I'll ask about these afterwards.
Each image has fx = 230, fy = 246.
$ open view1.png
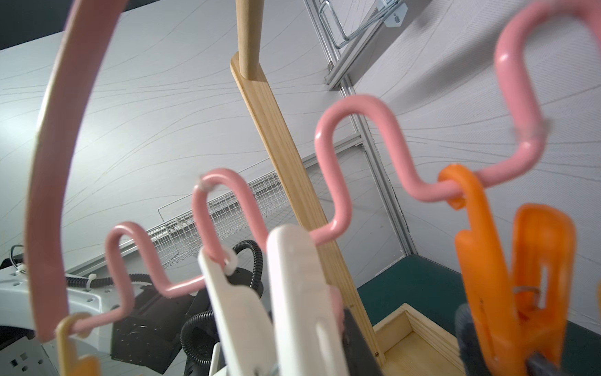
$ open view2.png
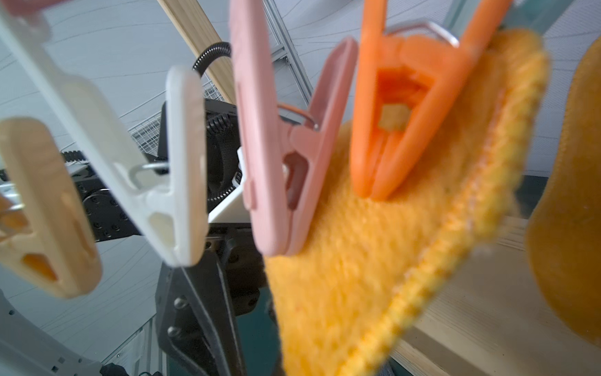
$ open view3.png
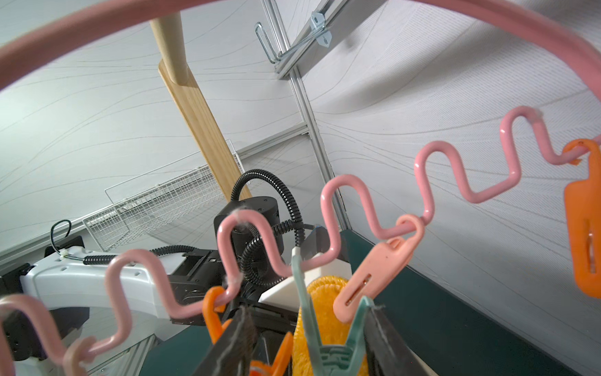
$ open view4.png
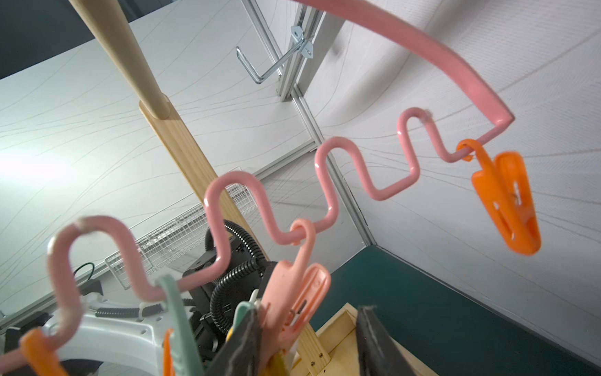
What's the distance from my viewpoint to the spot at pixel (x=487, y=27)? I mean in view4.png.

0.214m

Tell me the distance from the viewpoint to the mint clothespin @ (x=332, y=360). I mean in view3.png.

0.102m

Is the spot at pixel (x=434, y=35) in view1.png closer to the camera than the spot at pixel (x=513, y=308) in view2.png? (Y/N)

N

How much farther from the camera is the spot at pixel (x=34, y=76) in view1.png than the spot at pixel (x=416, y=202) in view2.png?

0.531m

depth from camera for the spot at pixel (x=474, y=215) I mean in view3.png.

0.365m

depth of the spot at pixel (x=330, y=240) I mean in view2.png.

0.073m

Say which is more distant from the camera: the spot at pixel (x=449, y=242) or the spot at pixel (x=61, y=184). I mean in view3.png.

the spot at pixel (x=61, y=184)

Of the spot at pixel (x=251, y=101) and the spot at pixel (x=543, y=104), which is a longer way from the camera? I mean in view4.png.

the spot at pixel (x=251, y=101)

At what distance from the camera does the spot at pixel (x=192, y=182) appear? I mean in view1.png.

0.662m

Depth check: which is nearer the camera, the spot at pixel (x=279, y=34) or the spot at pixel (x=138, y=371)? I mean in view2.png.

the spot at pixel (x=138, y=371)

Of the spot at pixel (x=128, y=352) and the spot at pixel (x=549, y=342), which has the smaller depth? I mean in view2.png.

the spot at pixel (x=549, y=342)

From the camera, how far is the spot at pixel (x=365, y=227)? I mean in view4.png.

0.793m

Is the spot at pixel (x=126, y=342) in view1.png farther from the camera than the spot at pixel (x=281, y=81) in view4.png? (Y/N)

N

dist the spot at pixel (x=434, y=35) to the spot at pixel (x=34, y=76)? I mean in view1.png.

0.915m

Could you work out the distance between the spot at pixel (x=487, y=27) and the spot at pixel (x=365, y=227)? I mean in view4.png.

0.639m

